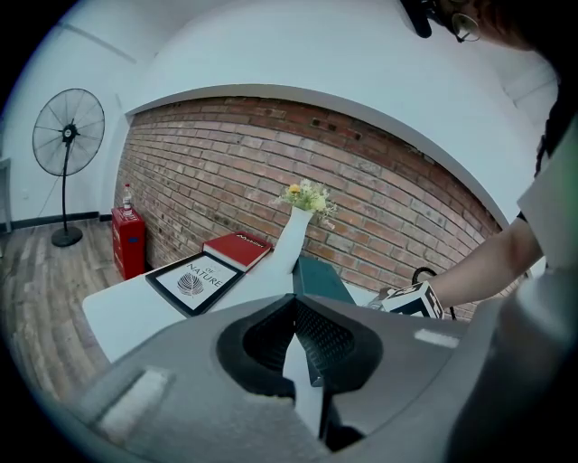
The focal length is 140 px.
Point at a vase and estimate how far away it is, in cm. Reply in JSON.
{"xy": [287, 250], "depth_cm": 47.0}
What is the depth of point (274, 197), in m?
0.597
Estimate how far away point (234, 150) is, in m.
0.607
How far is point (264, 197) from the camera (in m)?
0.606
